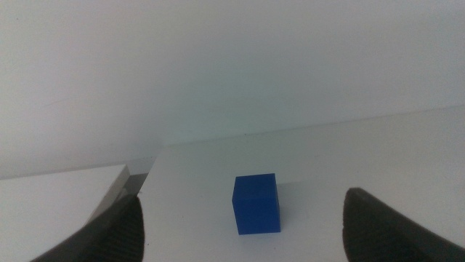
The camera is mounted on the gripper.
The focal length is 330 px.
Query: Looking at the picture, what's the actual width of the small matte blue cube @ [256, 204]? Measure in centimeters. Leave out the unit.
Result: 5.0
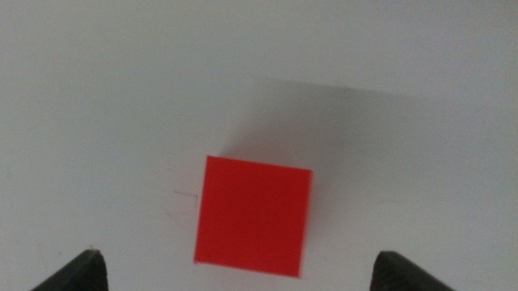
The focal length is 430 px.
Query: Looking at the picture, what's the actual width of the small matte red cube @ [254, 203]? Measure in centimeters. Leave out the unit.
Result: 5.0
